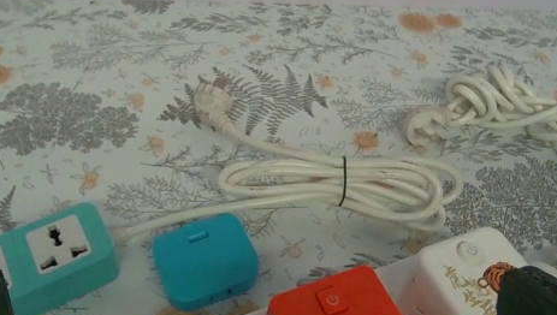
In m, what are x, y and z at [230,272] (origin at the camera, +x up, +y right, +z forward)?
(-0.075, -0.033, 0.349)

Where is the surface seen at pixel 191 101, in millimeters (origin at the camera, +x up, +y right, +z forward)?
(52, -80, 474)

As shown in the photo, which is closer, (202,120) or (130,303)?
(130,303)

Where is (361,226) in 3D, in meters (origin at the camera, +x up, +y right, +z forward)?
(-0.051, 0.061, 0.404)

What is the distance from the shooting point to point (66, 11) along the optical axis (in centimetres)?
54.6

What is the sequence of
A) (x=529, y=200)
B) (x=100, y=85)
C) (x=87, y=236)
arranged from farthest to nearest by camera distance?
(x=100, y=85), (x=529, y=200), (x=87, y=236)

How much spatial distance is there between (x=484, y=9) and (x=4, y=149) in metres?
0.550

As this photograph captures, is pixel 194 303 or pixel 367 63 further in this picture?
pixel 367 63

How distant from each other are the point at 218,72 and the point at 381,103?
6.30 inches

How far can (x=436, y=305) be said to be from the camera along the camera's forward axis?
0.923ft

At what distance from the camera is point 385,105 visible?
0.498 m

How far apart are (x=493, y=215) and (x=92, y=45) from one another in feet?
1.321

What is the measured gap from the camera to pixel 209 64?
0.511 m

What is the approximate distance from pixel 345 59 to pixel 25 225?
1.129 feet

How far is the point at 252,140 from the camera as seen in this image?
0.410 m

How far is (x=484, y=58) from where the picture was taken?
56.6cm

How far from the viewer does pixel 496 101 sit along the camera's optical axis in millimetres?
469

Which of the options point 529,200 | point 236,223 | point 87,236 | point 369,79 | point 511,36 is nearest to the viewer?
point 87,236

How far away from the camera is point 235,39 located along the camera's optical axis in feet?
1.784

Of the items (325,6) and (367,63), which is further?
(325,6)

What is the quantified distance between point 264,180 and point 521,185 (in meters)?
0.217

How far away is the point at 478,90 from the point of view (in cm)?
46.6

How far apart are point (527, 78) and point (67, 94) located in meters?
0.459
